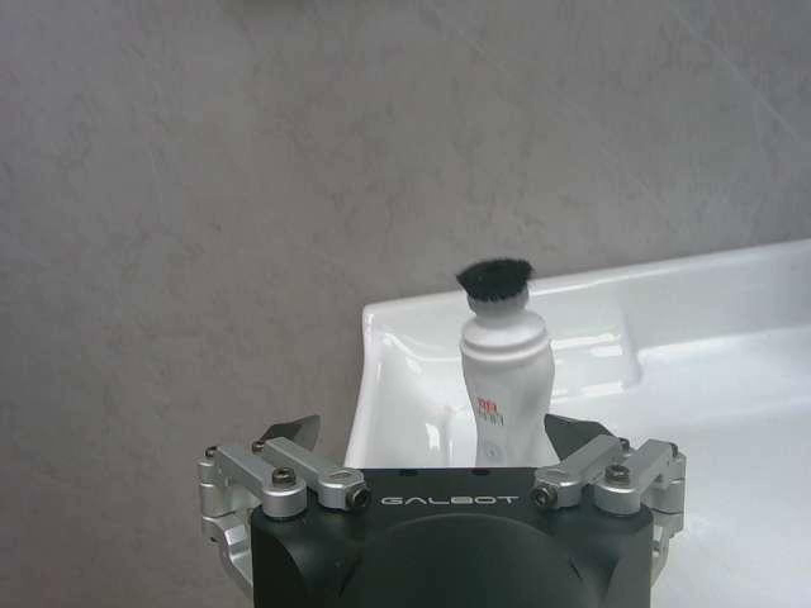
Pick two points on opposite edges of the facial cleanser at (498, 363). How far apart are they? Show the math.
True span ≈ 3.7 cm
Opposite edges: (463, 367), (552, 359)
Apparent span = √((552 - 463)² + (367 - 359)²) = 89 px
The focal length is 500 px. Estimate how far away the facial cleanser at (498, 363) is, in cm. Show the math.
Distance = focal length · true span / apparent span = 500 · 3.7 / 89 = 20.8 cm
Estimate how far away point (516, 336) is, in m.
0.20
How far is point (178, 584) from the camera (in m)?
0.55
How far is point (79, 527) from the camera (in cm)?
52.2
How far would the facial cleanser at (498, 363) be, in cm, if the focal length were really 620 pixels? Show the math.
Distance = focal length · true span / apparent span = 620 · 3.7 / 89 = 25.8 cm
